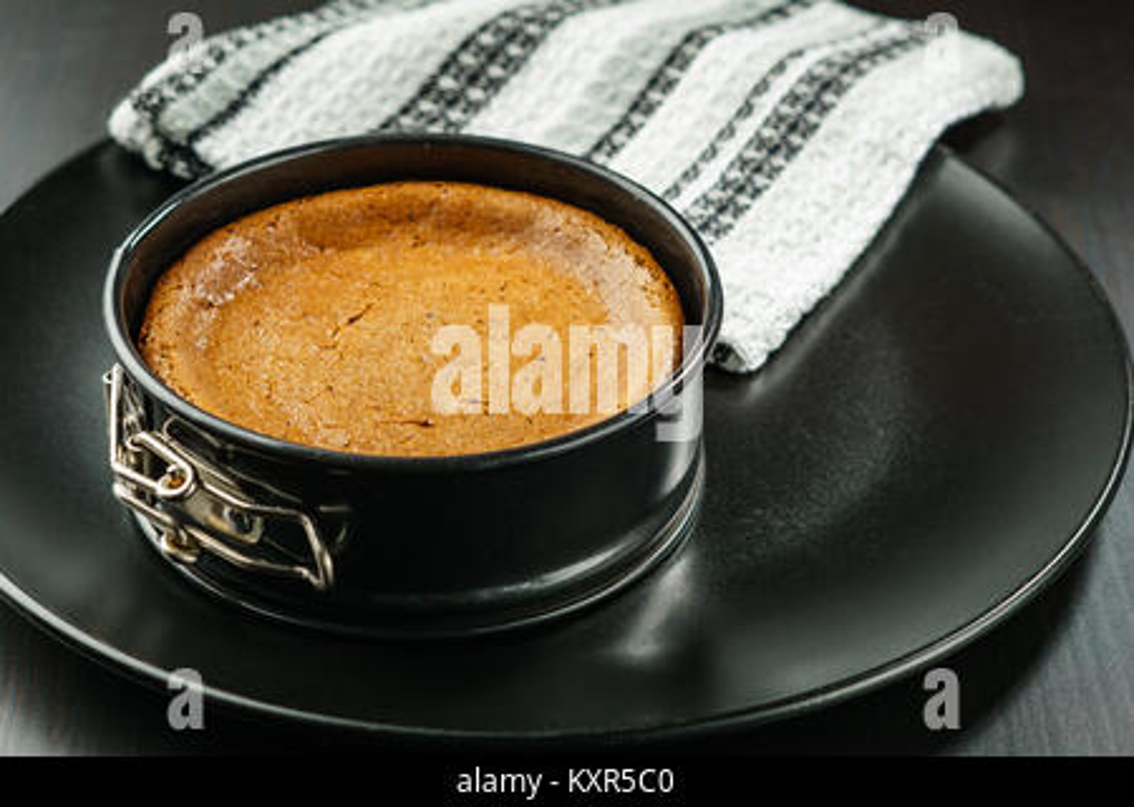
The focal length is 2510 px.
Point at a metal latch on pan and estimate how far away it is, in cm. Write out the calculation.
Position in the image: (200, 498)
Endpoints: (107, 422), (326, 588)
Span in pixels = √((326 - 107)² + (588 - 422)²) = 275 px
Real span ≈ 4.9 cm
Distance from the camera = focal length × real span / span in pixels = 2510 × 4.9 / 275 = 44.7 cm
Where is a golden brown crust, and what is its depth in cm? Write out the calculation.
Position in the image: (386, 303)
Endpoints: (139, 339), (669, 283)
Span in pixels = √((669 - 139)² + (339 - 283)²) = 533 px
Real span ≈ 10.4 cm
Distance from the camera = focal length × real span / span in pixels = 2510 × 10.4 / 533 = 49.0 cm
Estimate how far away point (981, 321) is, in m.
0.535
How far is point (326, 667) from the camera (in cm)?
43.9
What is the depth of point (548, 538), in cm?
44.6
